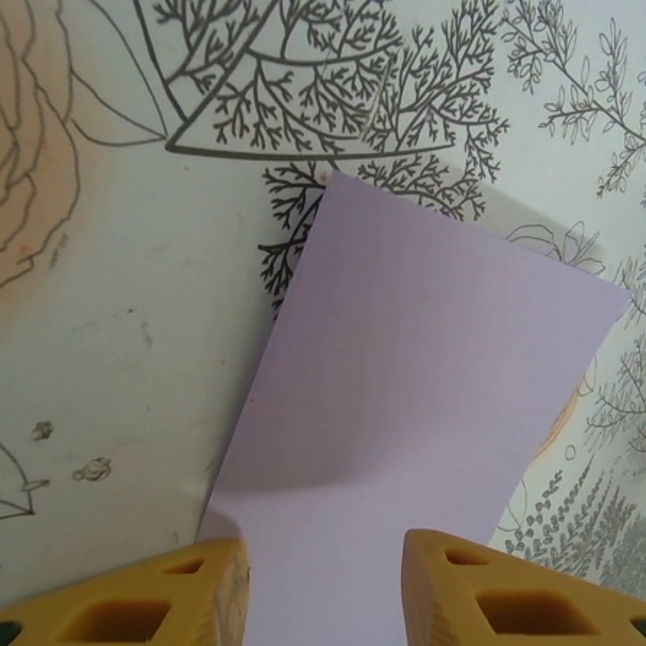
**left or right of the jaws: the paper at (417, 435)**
Right.

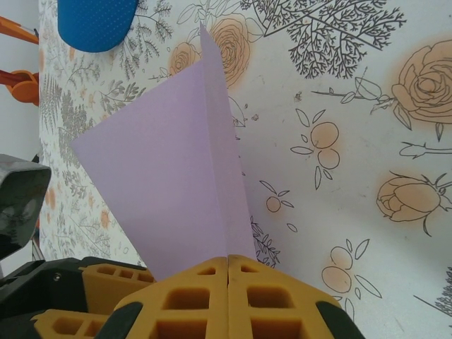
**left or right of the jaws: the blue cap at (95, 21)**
Left.

